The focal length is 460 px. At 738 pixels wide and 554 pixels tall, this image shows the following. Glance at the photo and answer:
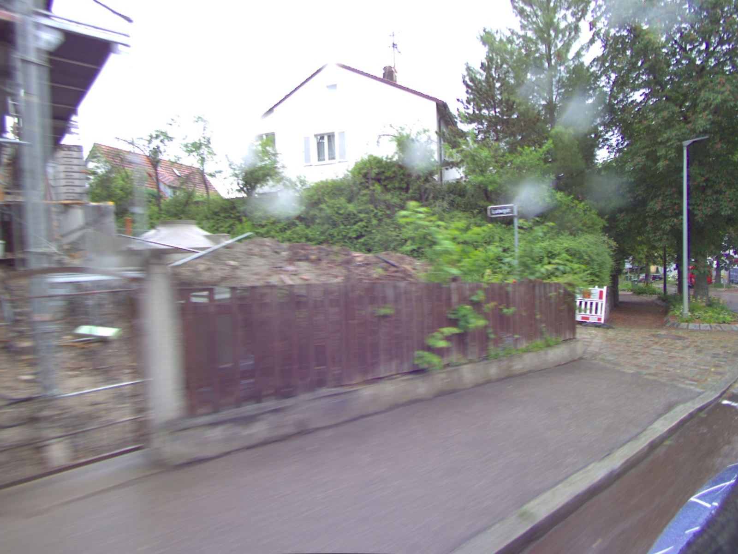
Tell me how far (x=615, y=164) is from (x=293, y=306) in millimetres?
18651

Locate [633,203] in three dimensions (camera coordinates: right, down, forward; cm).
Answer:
(916, -248, 1664)

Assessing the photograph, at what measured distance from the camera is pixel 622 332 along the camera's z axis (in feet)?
39.2

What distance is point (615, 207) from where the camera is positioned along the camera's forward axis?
16.8m

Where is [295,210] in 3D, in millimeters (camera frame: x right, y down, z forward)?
(-2757, -2384, 16983)

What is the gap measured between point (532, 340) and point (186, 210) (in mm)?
17504

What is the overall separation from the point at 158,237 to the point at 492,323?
269 inches

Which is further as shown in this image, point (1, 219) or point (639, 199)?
point (639, 199)

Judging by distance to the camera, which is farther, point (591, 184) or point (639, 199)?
point (591, 184)

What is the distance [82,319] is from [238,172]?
51.3ft

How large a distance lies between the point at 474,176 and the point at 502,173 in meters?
1.21

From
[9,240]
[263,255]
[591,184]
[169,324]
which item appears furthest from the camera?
[591,184]

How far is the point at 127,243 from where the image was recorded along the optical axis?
9.08 m

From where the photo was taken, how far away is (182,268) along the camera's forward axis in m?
6.99

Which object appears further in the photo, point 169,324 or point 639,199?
point 639,199

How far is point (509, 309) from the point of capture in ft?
20.1

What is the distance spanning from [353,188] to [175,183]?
8072mm

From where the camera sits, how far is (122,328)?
3.02 meters

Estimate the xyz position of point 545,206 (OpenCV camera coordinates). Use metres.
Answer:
(6.51, -2.53, 17.48)

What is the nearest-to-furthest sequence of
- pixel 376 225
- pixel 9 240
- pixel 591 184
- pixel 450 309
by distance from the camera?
pixel 450 309 < pixel 9 240 < pixel 376 225 < pixel 591 184

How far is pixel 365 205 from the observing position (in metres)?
16.4

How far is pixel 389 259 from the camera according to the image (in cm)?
759

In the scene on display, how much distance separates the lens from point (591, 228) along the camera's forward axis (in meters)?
14.6
